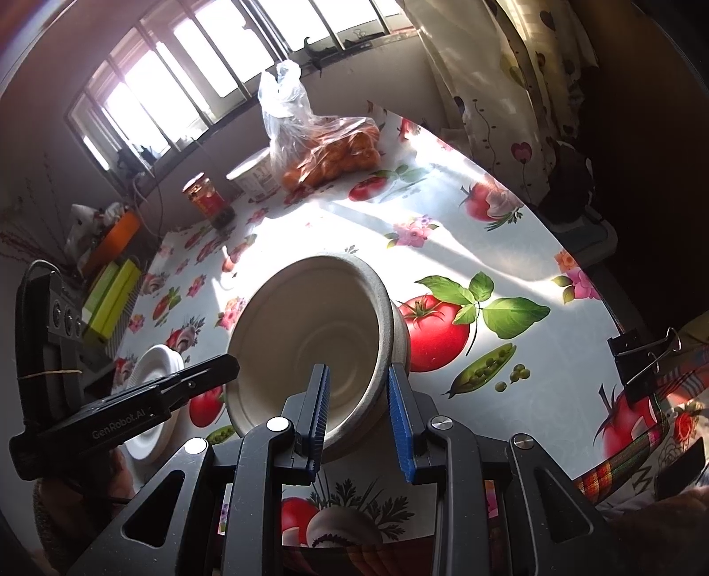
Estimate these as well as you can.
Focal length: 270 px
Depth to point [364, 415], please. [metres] Around 0.115 m
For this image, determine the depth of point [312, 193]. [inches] Around 17.7 in
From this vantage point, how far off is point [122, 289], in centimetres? Around 59.9 cm
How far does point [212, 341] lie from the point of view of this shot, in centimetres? Around 32.1 cm
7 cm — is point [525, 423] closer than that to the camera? No
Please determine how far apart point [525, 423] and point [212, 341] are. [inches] Around 13.7 in
